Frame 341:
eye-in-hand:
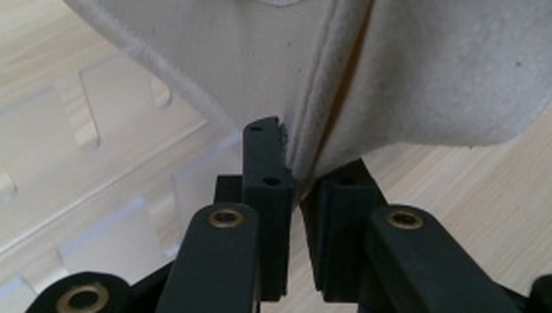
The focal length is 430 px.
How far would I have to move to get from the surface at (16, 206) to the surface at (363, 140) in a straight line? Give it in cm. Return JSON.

{"answer_cm": 16.3}

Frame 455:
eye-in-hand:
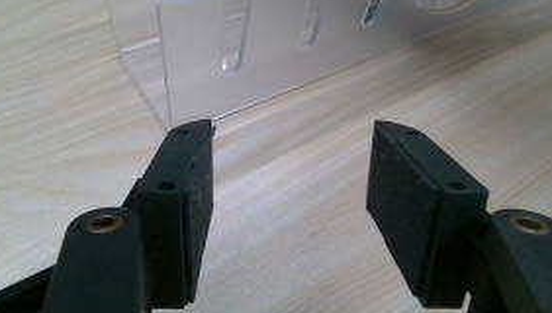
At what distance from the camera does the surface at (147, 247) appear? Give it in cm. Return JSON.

{"answer_cm": 8.0}

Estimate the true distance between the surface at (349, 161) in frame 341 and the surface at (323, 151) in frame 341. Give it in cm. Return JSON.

{"answer_cm": 0.6}

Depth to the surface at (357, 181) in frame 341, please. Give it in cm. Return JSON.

{"answer_cm": 8.9}

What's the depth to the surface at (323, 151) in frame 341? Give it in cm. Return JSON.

{"answer_cm": 9.5}

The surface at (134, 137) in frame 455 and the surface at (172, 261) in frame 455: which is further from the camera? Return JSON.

{"answer": "surface at (134, 137) in frame 455"}

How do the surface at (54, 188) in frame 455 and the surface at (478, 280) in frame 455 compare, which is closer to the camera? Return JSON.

{"answer": "surface at (478, 280) in frame 455"}

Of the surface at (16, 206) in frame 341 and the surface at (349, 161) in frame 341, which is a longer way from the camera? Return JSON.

{"answer": "surface at (16, 206) in frame 341"}

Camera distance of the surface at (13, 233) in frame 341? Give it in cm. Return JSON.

{"answer_cm": 18.6}

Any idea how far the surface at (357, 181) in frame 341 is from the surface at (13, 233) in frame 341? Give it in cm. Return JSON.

{"answer_cm": 16.9}

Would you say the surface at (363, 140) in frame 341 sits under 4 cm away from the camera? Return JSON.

{"answer": false}

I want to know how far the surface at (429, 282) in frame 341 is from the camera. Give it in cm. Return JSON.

{"answer_cm": 6.2}

